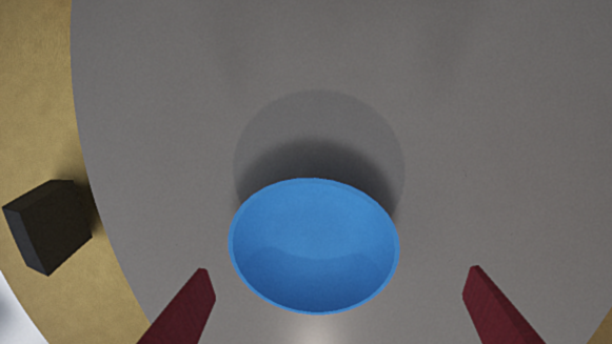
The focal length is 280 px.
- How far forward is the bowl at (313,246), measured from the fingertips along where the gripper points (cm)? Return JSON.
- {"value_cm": 8.5}
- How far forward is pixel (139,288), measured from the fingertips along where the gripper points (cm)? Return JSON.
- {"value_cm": 8.8}
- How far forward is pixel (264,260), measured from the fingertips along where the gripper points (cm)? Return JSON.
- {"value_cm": 8.0}
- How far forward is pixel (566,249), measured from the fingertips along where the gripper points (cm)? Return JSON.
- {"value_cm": 9.2}
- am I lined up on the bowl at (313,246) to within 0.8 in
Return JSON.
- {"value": false}
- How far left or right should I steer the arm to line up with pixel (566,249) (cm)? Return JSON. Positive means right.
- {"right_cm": 21.8}
